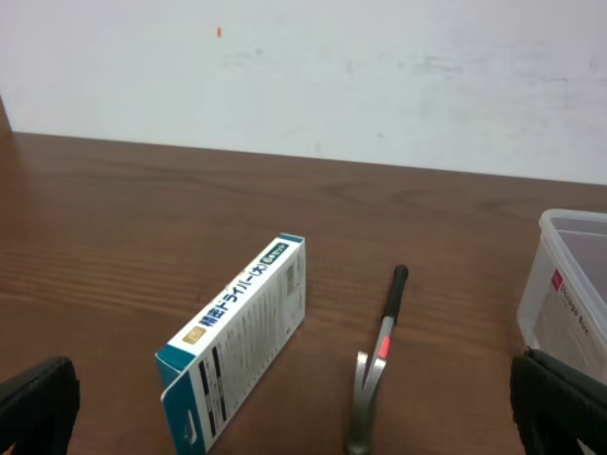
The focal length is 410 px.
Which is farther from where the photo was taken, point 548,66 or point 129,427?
point 548,66

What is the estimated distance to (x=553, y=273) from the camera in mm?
272

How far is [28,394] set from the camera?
0.075 m

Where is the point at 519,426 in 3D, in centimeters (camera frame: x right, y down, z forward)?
(4.8, 4.4, 9.0)

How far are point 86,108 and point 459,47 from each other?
0.541 m

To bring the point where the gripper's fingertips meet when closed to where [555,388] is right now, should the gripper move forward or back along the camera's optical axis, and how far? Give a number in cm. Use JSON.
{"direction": "back", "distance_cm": 1.9}

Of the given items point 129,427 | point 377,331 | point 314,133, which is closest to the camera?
point 129,427

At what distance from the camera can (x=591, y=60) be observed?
19.37 inches

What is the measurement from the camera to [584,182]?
22.78 inches

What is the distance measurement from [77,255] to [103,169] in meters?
0.202

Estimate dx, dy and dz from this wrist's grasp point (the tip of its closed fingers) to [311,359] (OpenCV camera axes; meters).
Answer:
(0.006, 0.065, 0.212)

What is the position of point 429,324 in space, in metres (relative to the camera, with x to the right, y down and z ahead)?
(0.105, 0.081, 0.342)

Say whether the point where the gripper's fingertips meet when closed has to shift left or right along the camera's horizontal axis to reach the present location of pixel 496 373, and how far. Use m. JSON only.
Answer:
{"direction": "right", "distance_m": 0.144}

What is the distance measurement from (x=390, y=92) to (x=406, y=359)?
0.369 metres

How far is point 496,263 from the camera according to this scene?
0.417 meters

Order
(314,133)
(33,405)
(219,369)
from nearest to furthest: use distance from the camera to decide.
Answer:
(33,405), (219,369), (314,133)

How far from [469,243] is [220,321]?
1.038 ft

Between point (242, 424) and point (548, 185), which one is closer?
point (242, 424)

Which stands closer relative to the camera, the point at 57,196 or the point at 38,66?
the point at 57,196

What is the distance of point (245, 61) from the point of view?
55.2cm

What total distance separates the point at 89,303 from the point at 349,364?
0.730 ft

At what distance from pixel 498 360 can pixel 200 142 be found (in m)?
0.501

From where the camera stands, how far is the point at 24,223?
0.447 m

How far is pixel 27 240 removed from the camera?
0.420 metres

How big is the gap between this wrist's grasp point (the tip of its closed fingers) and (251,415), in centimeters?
19.6

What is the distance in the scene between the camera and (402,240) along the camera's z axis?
1.463 ft

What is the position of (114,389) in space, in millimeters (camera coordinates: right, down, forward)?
(-128, 110, 278)
